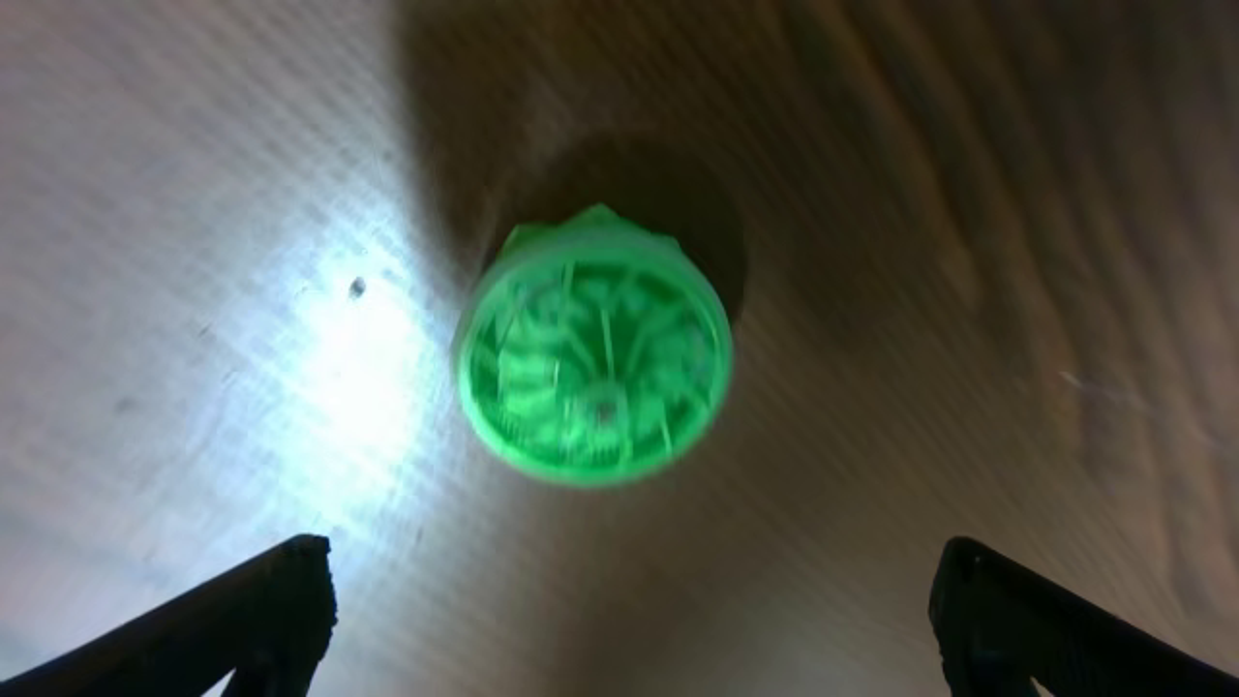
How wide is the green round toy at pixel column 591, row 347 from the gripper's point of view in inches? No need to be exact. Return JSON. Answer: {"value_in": 2}
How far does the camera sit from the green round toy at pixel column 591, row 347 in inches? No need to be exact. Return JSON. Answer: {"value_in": 4}
